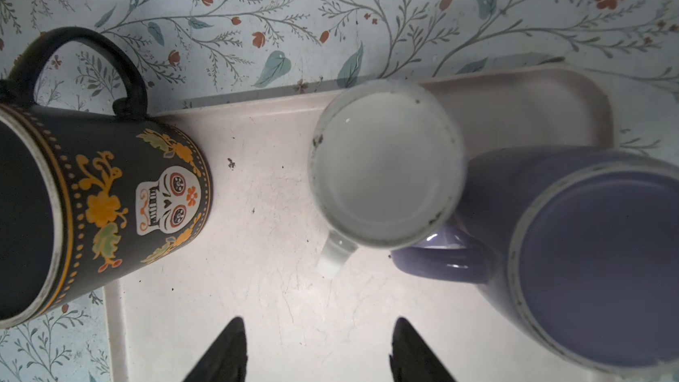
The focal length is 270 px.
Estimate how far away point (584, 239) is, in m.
0.10
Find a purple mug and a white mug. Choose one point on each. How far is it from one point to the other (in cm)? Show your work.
Purple mug: pixel (618, 264), depth ~ 9.6 cm
White mug: pixel (384, 169), depth ~ 9.6 cm
Difference across the image ~ 8.9 cm
Depth difference = 9.6 - 9.6 = 0.0 cm
Straight-line distance = sqrt(difference across the image**2 + depth difference**2) = sqrt(8.9**2 + 0.0**2) = 8.9 cm
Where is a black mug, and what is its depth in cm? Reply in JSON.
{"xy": [70, 200], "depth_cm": 12.1}
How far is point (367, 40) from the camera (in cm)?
19.7
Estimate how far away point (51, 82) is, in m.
0.26
